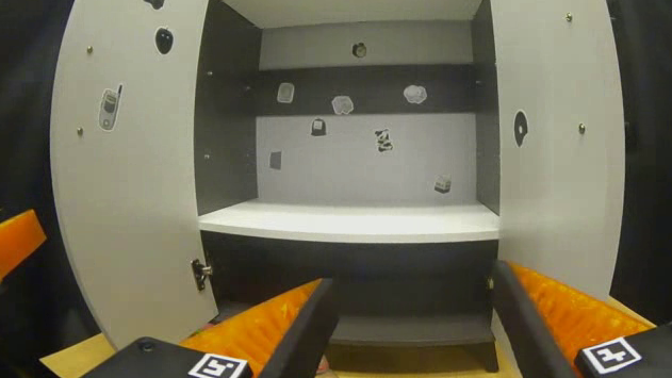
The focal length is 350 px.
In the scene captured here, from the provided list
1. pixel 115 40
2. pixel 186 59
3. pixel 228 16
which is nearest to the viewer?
pixel 115 40

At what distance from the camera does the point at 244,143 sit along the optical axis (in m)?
0.759

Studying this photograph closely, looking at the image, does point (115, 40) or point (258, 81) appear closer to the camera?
point (115, 40)

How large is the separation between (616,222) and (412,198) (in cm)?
59.5

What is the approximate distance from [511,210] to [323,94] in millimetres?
544

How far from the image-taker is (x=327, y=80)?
2.531ft

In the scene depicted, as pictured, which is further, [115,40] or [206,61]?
[206,61]

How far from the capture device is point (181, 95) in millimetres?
483

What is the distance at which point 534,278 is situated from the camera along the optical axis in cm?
12.2

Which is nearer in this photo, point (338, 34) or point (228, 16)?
point (228, 16)

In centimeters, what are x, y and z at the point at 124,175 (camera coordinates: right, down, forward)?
(-27.4, -0.6, 38.0)

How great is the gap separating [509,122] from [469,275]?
0.484m

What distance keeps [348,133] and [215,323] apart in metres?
0.549

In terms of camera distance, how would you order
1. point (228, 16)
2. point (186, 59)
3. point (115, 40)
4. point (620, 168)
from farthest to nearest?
1. point (228, 16)
2. point (186, 59)
3. point (115, 40)
4. point (620, 168)

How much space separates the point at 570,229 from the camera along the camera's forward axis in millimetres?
238

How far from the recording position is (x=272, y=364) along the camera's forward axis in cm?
9.3

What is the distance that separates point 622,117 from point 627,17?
109.7cm

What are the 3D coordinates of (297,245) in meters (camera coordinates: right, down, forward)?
(-0.095, 0.156, 0.817)

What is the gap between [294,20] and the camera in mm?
695

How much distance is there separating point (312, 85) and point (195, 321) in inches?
24.78

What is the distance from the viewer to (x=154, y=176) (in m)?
0.444

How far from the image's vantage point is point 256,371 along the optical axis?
8.9cm

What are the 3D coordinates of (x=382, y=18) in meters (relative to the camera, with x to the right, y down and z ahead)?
(0.095, -0.437, 0.681)
